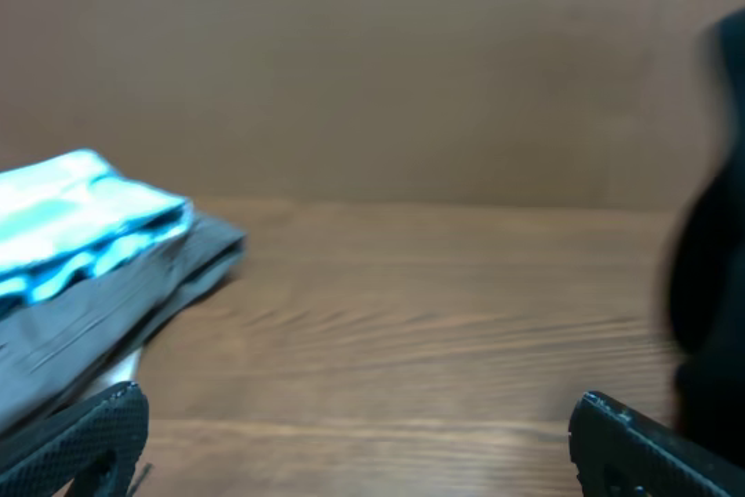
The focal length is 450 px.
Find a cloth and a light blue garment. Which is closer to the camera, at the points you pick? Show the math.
Cloth: at (22, 365), depth ≈ 24.9 cm
Light blue garment: at (28, 228), depth ≈ 31.4 cm
Comparison: 24.9 < 31.4
Closer to the camera: cloth
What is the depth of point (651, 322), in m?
0.41
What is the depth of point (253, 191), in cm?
60.7
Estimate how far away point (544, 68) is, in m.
0.53
